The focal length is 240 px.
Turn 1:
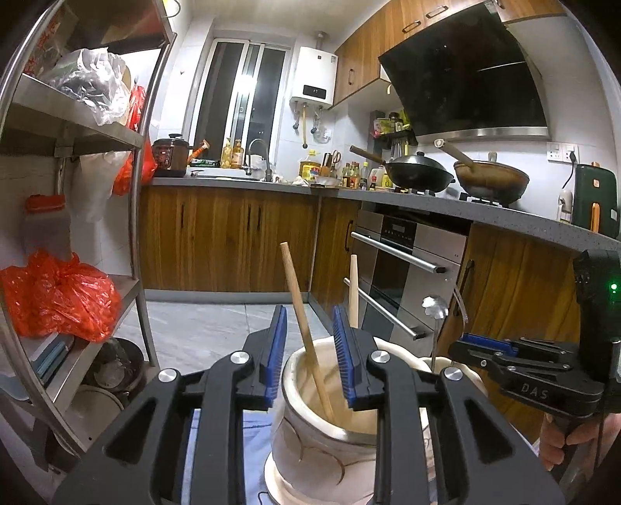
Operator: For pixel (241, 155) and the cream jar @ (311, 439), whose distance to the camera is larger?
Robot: pixel (241, 155)
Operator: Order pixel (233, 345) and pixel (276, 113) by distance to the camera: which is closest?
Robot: pixel (233, 345)
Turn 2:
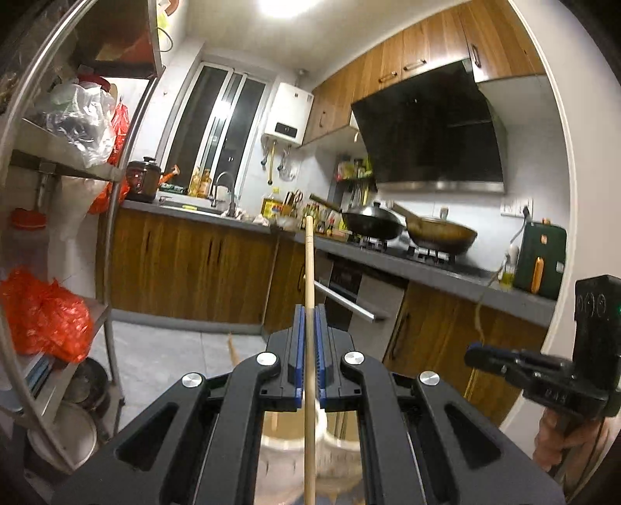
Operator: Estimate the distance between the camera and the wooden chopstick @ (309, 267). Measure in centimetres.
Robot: 14.6
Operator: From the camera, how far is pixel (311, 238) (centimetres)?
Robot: 16.2
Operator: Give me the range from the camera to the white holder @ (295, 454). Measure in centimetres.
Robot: 14.4
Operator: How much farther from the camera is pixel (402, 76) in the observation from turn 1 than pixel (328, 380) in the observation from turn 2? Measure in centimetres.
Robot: 92.8
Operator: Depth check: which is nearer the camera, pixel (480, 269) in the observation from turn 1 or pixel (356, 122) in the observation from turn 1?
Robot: pixel (480, 269) in the observation from turn 1
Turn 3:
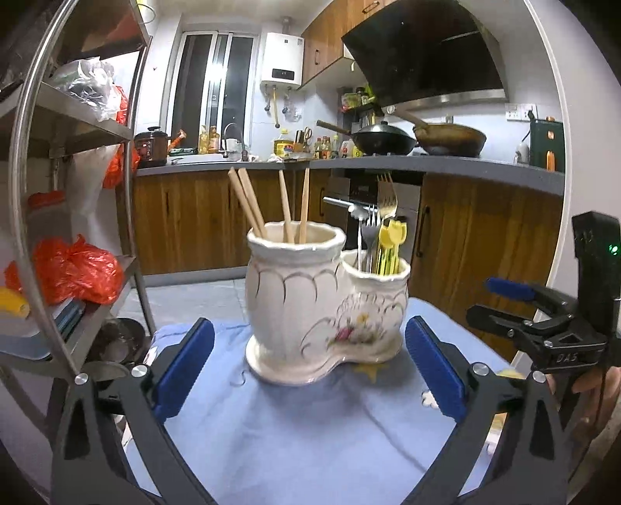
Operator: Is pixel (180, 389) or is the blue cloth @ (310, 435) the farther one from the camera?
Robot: blue cloth @ (310, 435)
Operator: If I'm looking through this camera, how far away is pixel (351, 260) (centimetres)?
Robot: 26.7
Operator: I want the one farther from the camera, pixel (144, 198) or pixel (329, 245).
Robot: pixel (144, 198)
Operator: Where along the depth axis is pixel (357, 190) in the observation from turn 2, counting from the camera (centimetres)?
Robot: 172.6
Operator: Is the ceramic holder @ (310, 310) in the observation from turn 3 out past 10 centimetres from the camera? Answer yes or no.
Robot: Yes.
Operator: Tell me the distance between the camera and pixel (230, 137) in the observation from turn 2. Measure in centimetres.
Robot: 191.5
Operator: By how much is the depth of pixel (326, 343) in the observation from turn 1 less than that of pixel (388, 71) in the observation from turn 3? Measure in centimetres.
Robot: 88.9
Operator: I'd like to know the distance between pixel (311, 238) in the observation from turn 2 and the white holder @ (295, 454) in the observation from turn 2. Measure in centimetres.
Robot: 17.5
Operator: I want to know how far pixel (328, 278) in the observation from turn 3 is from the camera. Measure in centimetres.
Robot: 18.4
